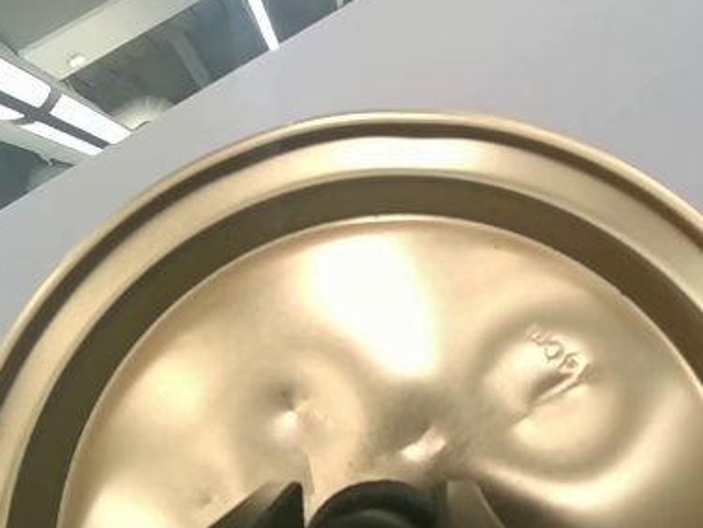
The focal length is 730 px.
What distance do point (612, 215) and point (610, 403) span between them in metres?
0.037

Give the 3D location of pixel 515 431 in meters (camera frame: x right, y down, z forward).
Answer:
(0.032, 0.033, 0.138)

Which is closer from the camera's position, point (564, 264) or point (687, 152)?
point (564, 264)

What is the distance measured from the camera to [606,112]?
0.368 m

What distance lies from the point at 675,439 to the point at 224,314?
96mm

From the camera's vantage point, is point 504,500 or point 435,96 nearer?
point 504,500

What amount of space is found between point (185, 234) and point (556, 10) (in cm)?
28.1

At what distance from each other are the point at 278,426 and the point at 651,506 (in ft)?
0.248

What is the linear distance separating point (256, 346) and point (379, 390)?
28mm

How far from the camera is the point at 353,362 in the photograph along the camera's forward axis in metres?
0.148

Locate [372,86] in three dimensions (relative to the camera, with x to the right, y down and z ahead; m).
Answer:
(0.011, -0.088, 0.376)

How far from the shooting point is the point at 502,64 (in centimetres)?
37.1

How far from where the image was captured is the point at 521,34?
371mm

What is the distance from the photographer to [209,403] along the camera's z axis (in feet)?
0.506

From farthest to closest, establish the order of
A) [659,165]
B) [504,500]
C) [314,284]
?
[659,165], [314,284], [504,500]

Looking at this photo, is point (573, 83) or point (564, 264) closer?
point (564, 264)

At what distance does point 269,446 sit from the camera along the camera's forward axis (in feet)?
0.489

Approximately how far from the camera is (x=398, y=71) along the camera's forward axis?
0.375 m

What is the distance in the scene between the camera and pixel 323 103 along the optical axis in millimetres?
379

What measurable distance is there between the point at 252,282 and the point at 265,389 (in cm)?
2.3

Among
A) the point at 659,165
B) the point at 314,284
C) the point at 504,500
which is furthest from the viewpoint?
the point at 659,165

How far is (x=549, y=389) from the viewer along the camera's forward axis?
139 mm

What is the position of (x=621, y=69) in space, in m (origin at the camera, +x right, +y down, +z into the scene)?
(0.139, -0.100, 0.367)
